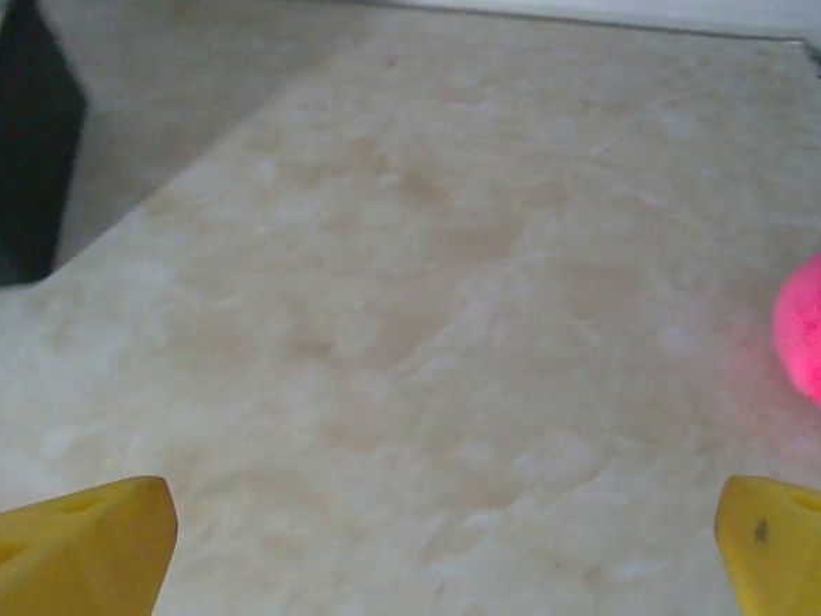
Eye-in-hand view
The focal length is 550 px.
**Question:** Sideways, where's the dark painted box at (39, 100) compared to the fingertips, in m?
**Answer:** 0.231 to the left

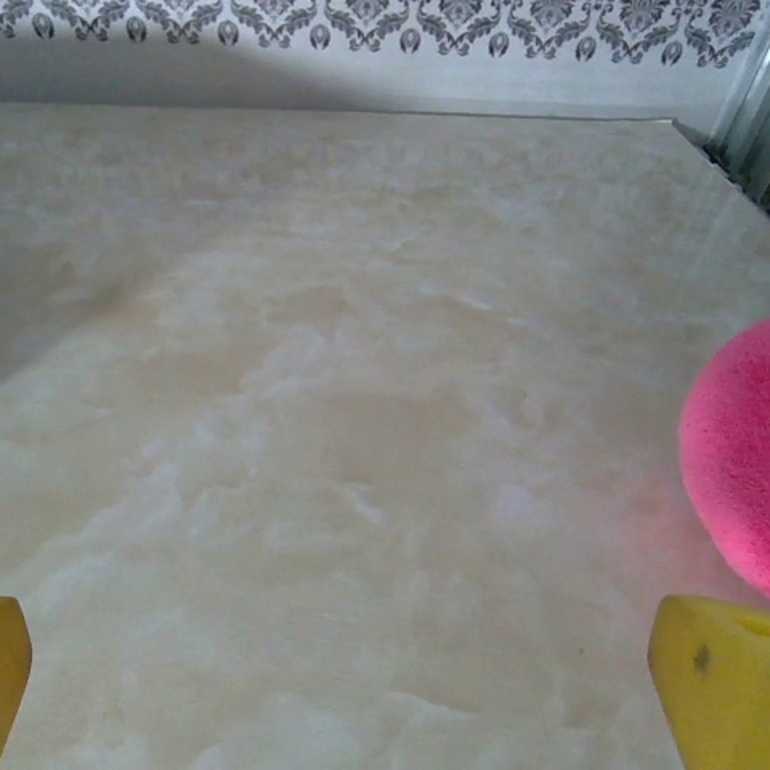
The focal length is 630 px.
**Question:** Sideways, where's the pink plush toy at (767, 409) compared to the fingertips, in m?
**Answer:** 0.107 to the right

